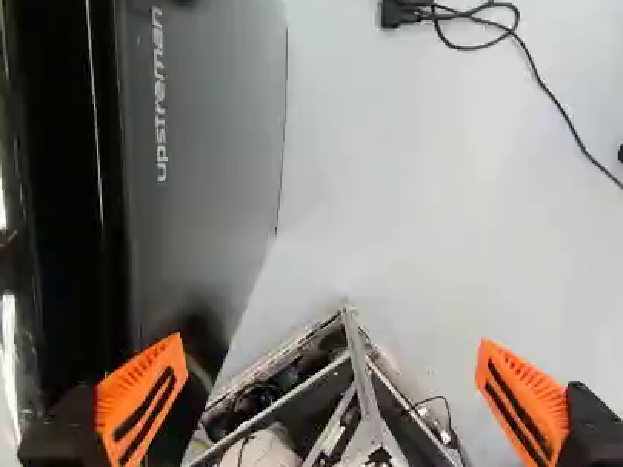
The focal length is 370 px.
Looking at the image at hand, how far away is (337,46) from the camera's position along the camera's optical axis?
2.824ft

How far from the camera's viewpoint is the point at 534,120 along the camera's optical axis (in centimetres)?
89.8

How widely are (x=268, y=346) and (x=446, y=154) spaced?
0.689 meters

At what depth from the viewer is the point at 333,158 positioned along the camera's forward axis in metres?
0.910

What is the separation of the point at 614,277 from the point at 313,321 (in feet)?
2.825

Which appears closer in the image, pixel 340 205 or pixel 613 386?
pixel 340 205

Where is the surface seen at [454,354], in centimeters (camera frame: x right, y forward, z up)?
(41.5, 102.0, -35.1)

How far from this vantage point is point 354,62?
868mm

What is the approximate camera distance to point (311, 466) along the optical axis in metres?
0.485

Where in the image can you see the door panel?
(199, 112)

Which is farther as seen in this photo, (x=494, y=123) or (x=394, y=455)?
(x=494, y=123)

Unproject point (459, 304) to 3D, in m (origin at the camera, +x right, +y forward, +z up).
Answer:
(0.411, 0.990, -0.200)

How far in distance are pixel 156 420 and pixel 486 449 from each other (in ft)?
4.224

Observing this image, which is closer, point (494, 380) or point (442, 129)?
point (494, 380)

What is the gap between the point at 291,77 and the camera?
875 mm

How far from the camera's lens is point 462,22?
0.853 metres

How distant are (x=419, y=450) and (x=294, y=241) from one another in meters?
0.552

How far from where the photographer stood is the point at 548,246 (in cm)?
96.2
